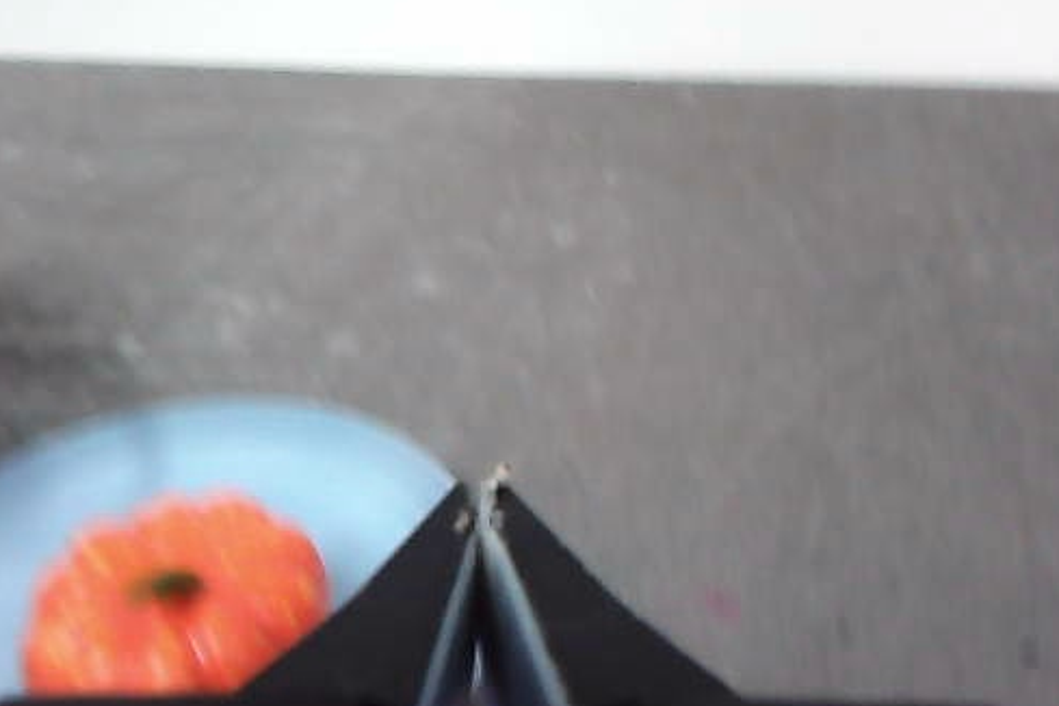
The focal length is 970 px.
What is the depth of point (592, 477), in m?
0.367
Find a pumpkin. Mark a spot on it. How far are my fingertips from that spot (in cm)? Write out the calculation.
Where the fingertips would meet: at (480, 507), depth ≈ 13.4 cm
Pumpkin: at (187, 594), depth ≈ 25.4 cm
Forward = object depth - fingertip depth = 25.4 - 13.4 = 12.0 cm
Right of the fingertips ≈ -7.6 cm
Down from the fingertips ≈ 4.5 cm
Total distance = sqrt(forward^2 + right^2 + down^2) = sqrt(12.0^2 + (-7.6)^2 + 4.5^2) = 14.9 cm
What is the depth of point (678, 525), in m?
0.344
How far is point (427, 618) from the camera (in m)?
0.090
